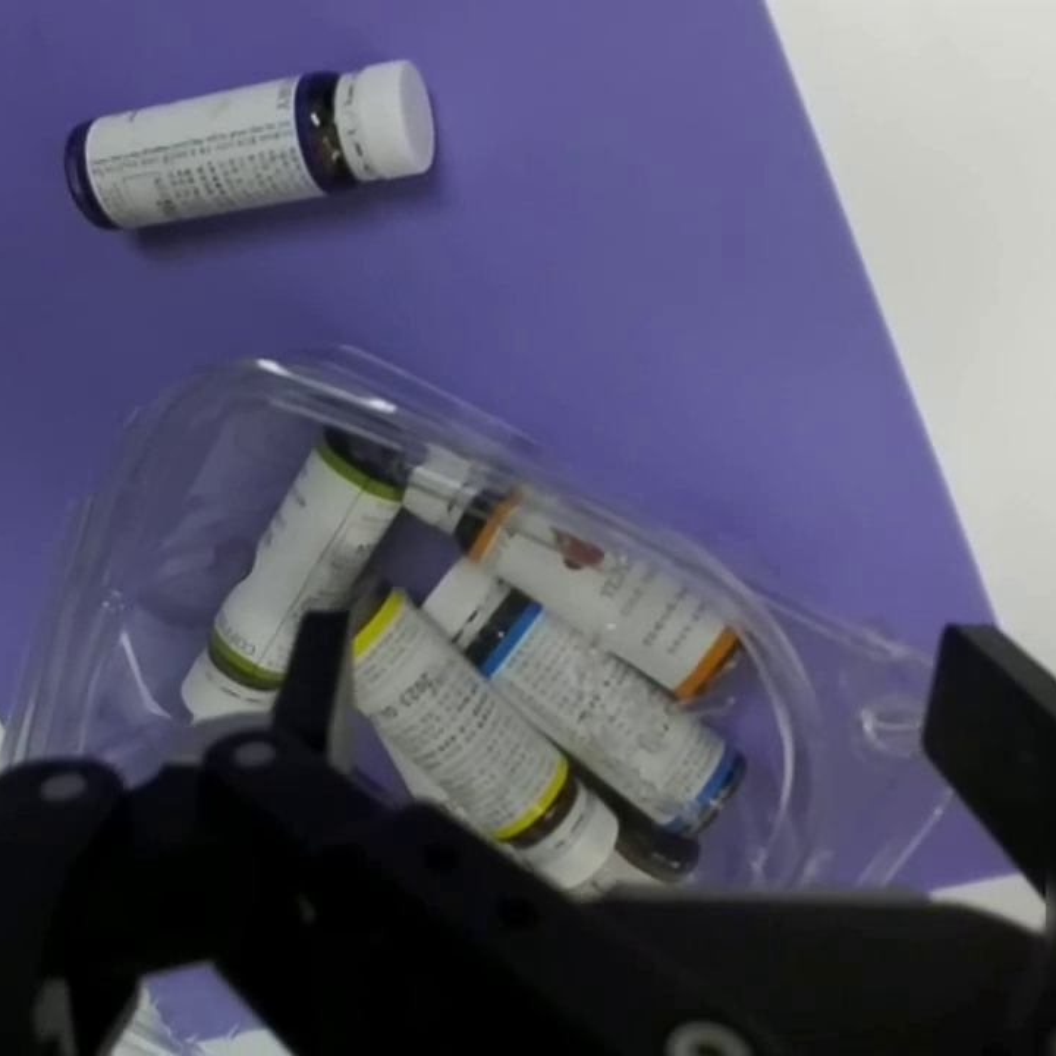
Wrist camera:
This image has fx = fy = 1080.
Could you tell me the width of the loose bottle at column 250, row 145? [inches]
approx. 0.9 in
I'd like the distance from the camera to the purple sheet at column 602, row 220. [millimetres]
approx. 229 mm
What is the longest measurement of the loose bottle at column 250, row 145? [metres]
approx. 0.082 m
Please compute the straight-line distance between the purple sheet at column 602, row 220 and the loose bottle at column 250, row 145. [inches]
approx. 3.0 in
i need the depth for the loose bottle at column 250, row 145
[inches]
approx. 8.7 in
